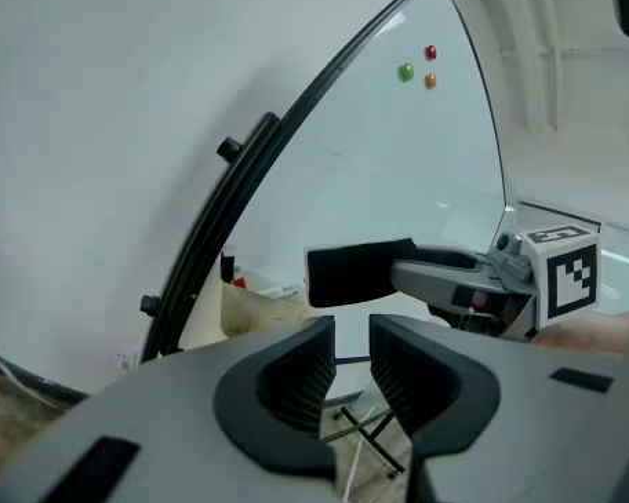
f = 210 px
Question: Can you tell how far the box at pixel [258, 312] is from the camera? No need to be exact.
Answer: approx. 23 centimeters

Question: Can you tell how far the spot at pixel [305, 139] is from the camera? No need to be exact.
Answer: approx. 23 centimeters

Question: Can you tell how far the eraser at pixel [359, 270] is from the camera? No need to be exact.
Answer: approx. 18 centimeters

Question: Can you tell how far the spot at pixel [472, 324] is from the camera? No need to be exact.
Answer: approx. 15 centimeters

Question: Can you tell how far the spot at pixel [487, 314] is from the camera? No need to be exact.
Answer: approx. 13 centimeters

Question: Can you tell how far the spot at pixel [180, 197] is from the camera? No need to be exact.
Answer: approx. 20 centimeters

